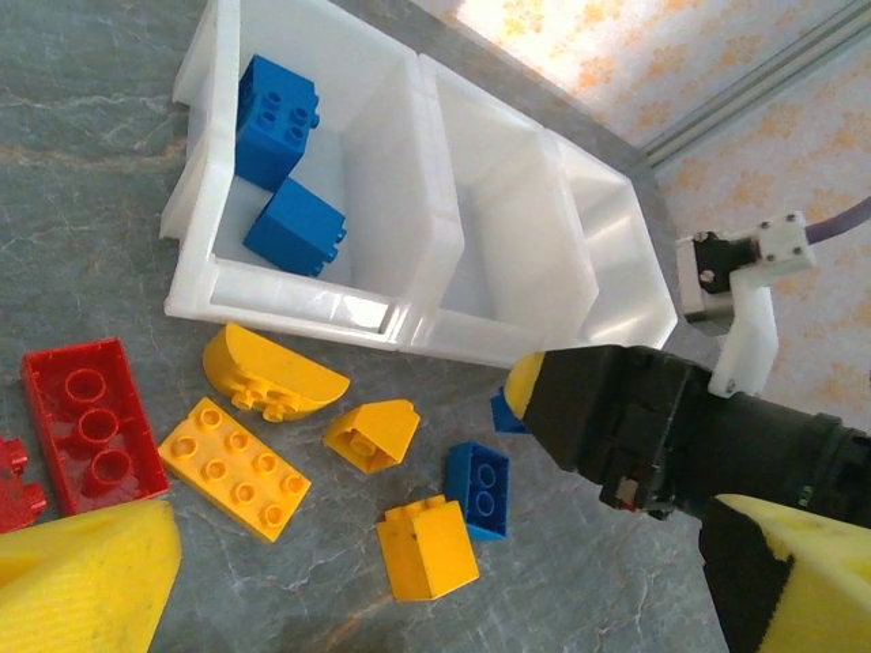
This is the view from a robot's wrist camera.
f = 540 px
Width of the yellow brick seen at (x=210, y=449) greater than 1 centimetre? yep
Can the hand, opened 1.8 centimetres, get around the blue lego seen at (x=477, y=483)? nope
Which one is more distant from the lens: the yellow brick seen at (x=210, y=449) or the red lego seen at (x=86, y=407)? the yellow brick
